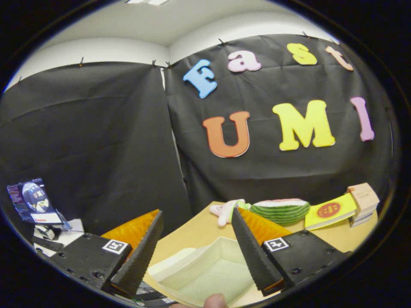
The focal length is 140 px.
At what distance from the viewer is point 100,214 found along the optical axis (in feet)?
2.26

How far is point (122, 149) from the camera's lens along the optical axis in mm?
884

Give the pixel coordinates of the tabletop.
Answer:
[196, 233]

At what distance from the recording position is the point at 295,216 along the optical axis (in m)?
0.47

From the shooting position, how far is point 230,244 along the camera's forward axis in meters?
0.33

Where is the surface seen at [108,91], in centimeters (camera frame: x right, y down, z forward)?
(-75.5, -58.8, 81.3)

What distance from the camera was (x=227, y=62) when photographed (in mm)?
886

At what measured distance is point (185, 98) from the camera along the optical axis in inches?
44.78

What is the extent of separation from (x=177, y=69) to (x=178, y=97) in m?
0.40

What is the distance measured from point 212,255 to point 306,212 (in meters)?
0.49

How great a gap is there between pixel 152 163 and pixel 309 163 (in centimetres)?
105.9

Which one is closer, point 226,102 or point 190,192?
point 226,102

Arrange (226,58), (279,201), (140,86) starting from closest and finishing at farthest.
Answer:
(279,201), (226,58), (140,86)

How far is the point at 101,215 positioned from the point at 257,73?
158.7cm

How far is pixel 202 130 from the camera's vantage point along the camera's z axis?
42.69 inches

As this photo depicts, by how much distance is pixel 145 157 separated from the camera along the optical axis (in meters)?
0.97

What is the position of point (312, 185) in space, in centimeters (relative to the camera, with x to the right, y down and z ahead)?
(64.6, 20.5, 64.7)

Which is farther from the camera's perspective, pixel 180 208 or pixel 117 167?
pixel 180 208
